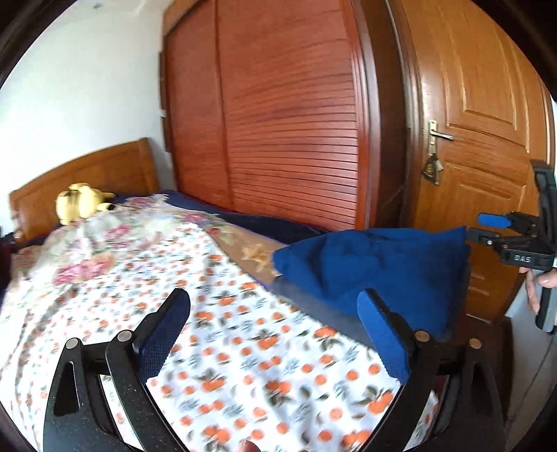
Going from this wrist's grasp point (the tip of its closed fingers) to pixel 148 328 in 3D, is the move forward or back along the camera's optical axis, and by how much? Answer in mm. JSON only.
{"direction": "back", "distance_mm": 59}

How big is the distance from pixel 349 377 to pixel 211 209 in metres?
0.922

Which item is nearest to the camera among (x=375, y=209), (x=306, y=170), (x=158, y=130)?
(x=375, y=209)

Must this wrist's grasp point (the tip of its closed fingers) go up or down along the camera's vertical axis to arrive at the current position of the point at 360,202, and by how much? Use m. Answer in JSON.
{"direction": "up", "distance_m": 0.129}

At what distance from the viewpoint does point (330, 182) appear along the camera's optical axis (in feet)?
2.061

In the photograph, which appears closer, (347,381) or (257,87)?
(347,381)

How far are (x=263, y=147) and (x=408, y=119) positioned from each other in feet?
2.327

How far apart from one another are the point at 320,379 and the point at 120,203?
1473mm

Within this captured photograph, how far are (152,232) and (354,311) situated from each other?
33.00 inches

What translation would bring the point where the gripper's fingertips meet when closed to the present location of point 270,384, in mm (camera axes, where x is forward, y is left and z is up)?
(155, 6, -209)

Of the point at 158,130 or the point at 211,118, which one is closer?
the point at 211,118

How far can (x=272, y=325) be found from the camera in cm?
40.0

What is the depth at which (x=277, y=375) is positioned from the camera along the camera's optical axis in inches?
11.81

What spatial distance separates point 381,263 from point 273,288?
0.833ft

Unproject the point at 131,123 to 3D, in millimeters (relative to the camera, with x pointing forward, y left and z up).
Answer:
(1268, 1149, 893)

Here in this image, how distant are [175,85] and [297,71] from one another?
0.958 m

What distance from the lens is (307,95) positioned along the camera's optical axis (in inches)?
21.53

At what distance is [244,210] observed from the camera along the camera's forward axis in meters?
0.986

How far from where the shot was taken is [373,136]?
1.607 ft

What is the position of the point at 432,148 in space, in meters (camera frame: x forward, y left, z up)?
(0.740, -0.735, 0.399)

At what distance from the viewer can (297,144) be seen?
64.9 centimetres

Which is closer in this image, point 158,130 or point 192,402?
point 192,402

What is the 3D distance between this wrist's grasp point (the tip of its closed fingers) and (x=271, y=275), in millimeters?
398

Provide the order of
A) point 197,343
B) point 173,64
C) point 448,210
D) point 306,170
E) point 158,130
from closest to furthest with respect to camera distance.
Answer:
point 197,343 → point 306,170 → point 448,210 → point 173,64 → point 158,130

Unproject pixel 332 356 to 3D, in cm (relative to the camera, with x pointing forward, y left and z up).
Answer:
(31.4, -9.9, -20.8)

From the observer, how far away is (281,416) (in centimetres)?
23.0

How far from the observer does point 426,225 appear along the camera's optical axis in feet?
2.973
